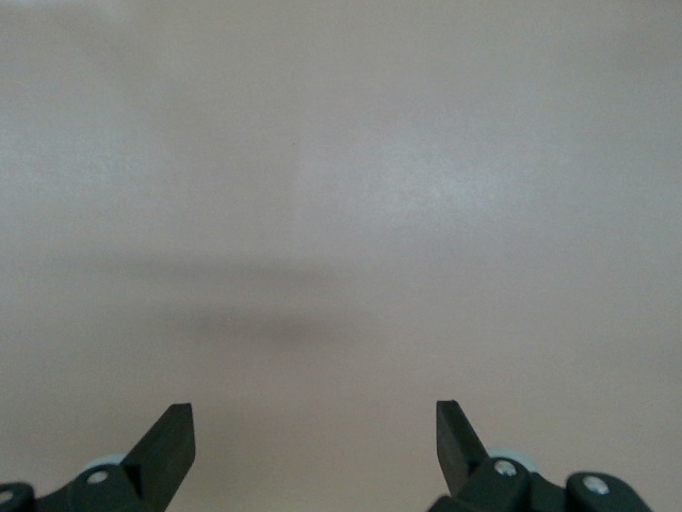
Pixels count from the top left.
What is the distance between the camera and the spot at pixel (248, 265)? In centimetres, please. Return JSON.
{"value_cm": 61.7}

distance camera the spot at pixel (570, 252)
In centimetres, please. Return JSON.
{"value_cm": 59.6}

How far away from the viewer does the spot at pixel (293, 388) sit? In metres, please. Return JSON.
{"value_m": 0.635}

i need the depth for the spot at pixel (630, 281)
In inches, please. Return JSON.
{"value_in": 23.4}

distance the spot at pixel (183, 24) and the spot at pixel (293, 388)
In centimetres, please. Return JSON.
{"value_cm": 55.7}

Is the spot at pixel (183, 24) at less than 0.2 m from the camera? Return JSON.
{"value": false}

